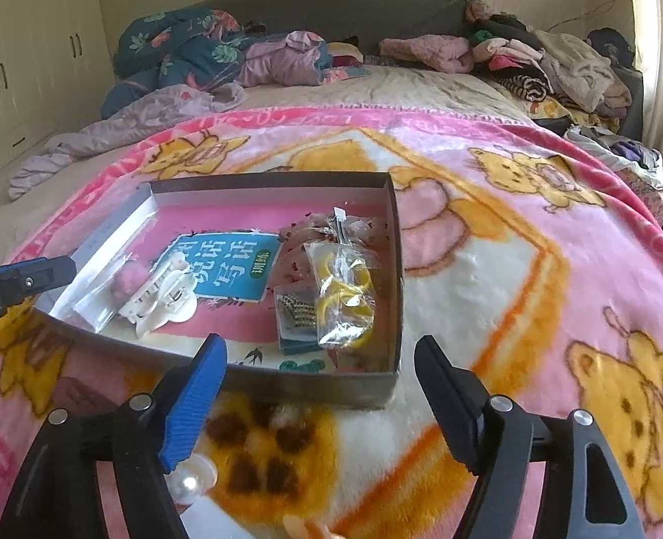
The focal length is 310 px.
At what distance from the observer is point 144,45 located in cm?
91.4

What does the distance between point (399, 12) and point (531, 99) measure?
3.062ft

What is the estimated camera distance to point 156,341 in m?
0.206

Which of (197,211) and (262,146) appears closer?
(197,211)

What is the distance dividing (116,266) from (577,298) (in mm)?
418

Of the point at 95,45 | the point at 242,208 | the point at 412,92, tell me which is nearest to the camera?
the point at 242,208

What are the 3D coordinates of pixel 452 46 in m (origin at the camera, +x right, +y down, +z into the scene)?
(0.614, -1.095, 1.166)

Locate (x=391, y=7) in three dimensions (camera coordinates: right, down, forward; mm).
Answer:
(372, -1532, 1330)

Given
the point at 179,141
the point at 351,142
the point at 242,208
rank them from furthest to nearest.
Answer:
the point at 179,141 → the point at 351,142 → the point at 242,208

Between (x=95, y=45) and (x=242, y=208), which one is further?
(x=95, y=45)

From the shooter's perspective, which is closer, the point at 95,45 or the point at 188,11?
the point at 188,11

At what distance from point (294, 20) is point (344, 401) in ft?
6.833

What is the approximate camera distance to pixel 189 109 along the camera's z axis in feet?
2.479

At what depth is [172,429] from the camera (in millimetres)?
63

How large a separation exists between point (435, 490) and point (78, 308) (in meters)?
0.299

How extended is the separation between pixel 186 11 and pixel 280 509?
1.717 metres

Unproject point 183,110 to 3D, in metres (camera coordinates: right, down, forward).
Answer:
(-0.425, -0.458, 0.745)

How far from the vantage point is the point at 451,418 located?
77mm

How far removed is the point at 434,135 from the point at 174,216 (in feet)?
1.463

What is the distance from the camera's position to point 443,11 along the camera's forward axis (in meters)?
1.276

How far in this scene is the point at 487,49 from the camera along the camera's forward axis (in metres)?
1.076

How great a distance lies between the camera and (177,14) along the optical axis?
95.1 cm

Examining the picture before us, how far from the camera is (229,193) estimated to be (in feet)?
1.120
